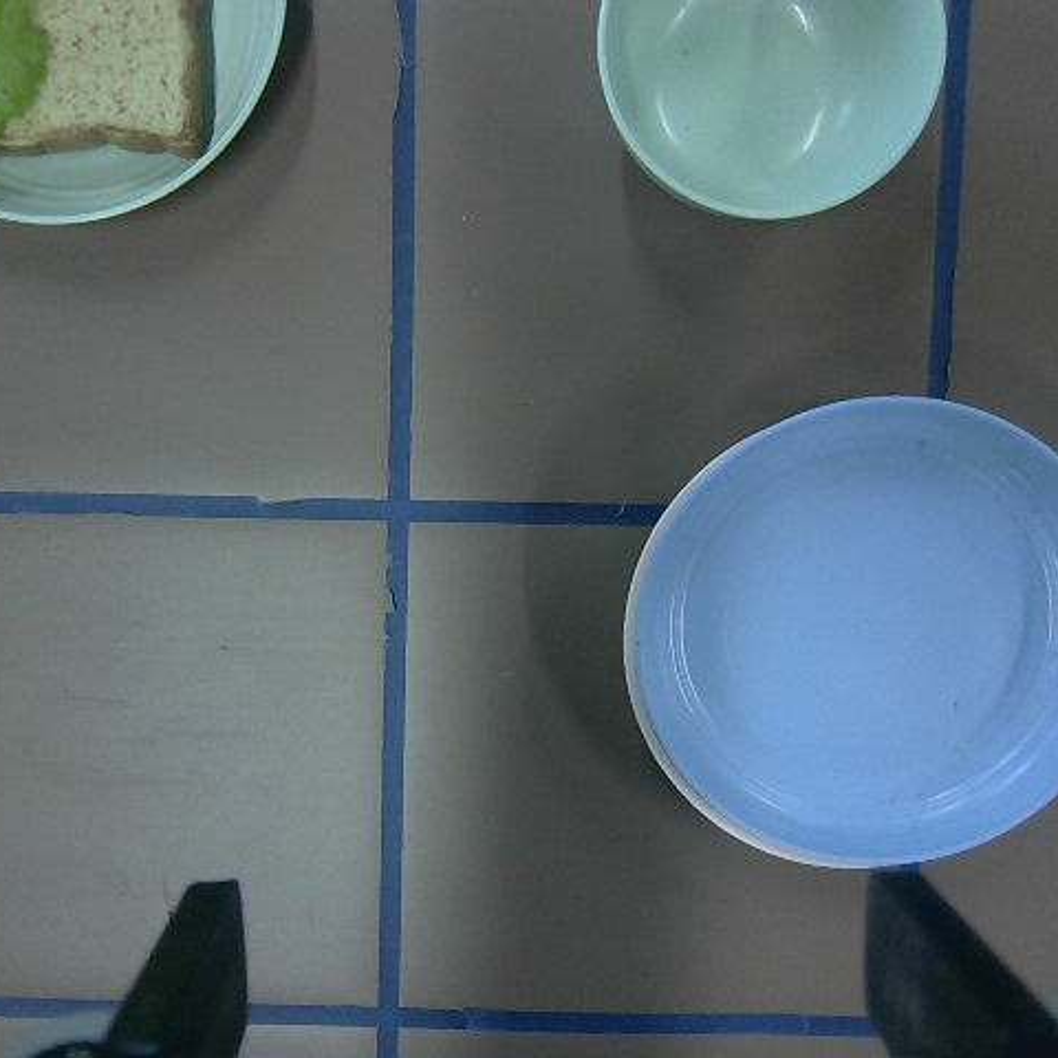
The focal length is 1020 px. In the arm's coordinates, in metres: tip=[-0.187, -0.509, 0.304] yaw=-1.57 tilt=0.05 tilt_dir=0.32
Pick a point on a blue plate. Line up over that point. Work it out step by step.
Blue plate: pixel (882, 616)
Where the gripper would land: (507, 618)
Offset right in the picture ≈ 0.170 m
Offset up in the picture ≈ 0.000 m
Picture right, in the arm's axes = (cos(yaw), sin(yaw)) = (cos(-1.57), sin(-1.57)) = (0.001, -1.000)
Picture up, in the arm's axes = (-sin(yaw), cos(yaw)) = (1.000, 0.001)
Move = offset right × picture right + offset up × picture up = 0.170 × (0.001, -1.000) + 0.000 × (1.000, 0.001) = (0.000, -0.170) m
Goal = tip + move = (-0.187, -0.509) + (0.000, -0.170) = (-0.187, -0.679) m
Distance to move = √(0.000² + (-0.170)²) = 0.170 m
Already lined up (within 0.02 m)? 0.170 ≥ 0.02, so no
